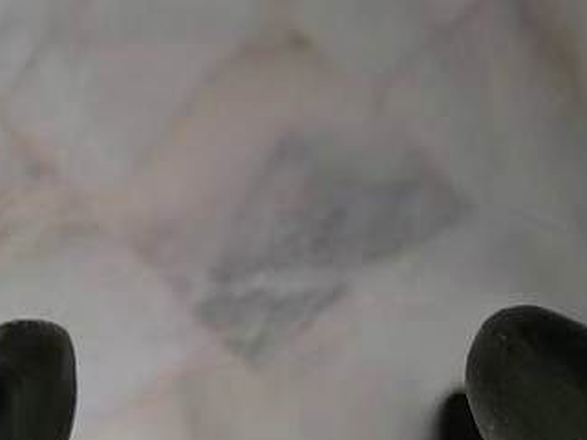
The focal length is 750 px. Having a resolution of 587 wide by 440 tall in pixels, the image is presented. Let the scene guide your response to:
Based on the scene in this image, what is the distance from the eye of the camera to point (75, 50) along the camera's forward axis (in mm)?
728

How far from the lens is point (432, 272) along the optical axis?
0.685 metres

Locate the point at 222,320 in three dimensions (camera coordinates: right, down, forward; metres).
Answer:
(-0.066, 0.093, 0.681)

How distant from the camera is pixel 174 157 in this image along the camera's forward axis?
70.5 centimetres

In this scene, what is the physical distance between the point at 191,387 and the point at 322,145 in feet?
0.836

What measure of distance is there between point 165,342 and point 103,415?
0.090m

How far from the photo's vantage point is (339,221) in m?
0.693

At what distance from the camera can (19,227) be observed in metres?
0.697

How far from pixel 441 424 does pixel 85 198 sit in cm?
38.8

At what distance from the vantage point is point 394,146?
0.704m

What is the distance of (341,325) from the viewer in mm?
679

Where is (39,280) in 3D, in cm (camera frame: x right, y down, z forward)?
(-24.1, 5.7, 68.8)

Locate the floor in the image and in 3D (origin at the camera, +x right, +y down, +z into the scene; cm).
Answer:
[234,163], at (-5.5, -5.1, 70.3)

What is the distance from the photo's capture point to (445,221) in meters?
0.692

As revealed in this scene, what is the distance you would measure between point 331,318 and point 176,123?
234 millimetres
